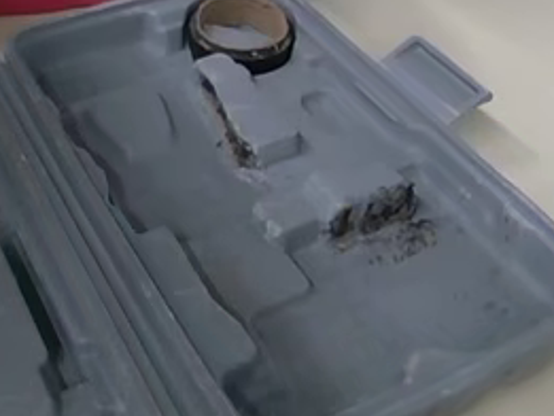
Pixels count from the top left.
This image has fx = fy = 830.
Q: Does point (192,52) appear closer to the camera than point (20,134) in this picture?
A: no
Q: What is the depth value of the brown tape roll located at (236,49)?
A: 12in
Q: Not the pixel distance, the real one: how far is the brown tape roll located at (236,49) from point (406,410)?
A: 6in
